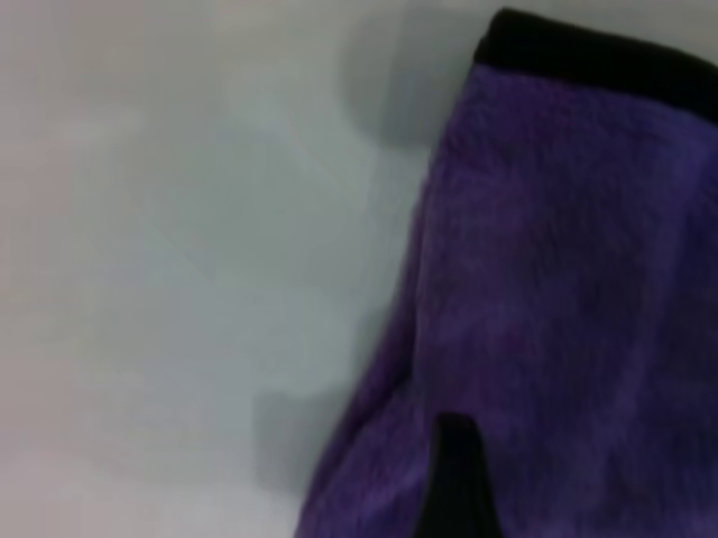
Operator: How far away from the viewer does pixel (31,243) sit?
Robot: Roughly 14.9 cm from the viewpoint.
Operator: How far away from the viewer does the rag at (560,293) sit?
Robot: Roughly 14.1 cm from the viewpoint.
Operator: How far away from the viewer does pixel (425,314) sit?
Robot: Roughly 14.2 cm from the viewpoint.
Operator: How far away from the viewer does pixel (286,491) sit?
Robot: Roughly 15.8 cm from the viewpoint.
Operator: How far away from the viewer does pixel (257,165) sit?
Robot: Roughly 14.6 cm from the viewpoint.
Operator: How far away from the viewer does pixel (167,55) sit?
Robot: Roughly 14.3 cm from the viewpoint.
